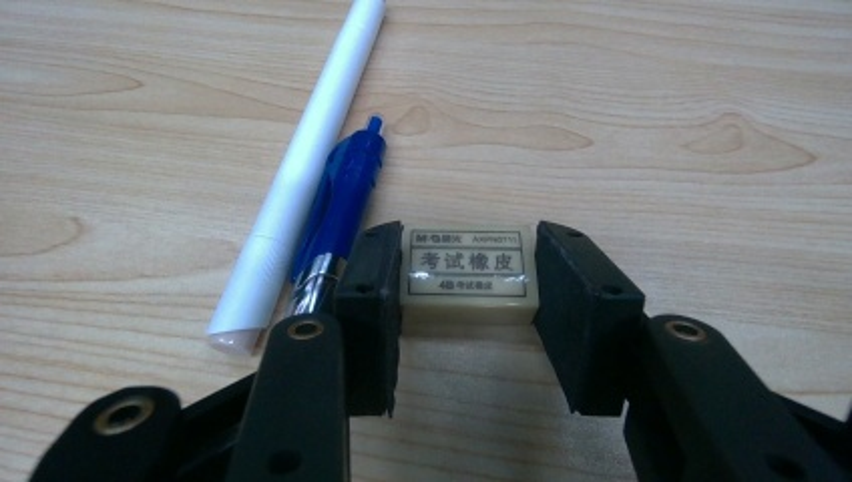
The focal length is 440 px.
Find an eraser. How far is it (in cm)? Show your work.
Pixel: (469, 288)
Opposite edges: (469, 225), (469, 334)
Size in pixels = 334 - 225 = 109 px
True size ≈ 2.4 cm
Depth = focal length × true size / size in pixels = 440 × 2.4 / 109 = 9.7 cm
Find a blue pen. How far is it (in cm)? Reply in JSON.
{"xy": [352, 165], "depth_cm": 12.5}
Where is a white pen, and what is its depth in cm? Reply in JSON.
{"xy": [262, 268], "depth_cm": 10.8}
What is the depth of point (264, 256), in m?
0.110
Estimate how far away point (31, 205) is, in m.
0.134
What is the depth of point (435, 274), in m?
0.090
